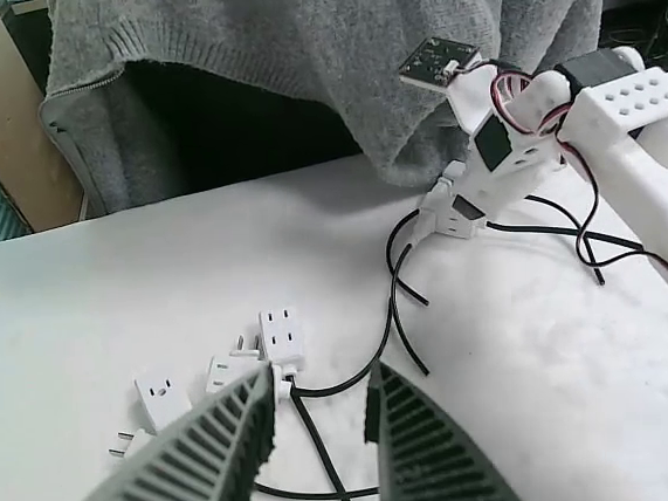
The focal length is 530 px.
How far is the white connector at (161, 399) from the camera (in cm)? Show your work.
Physical size ≈ 2.8 cm
Opposite edges: (143, 407), (183, 390)
Apparent size = √((183 - 143)² + (407 - 390)²) = 43 px
Depth = focal length · physical size / apparent size = 530 · 2.8 / 43 = 34.5 cm
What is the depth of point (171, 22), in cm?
45.9
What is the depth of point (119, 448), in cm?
34.3
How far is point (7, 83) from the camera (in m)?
1.040
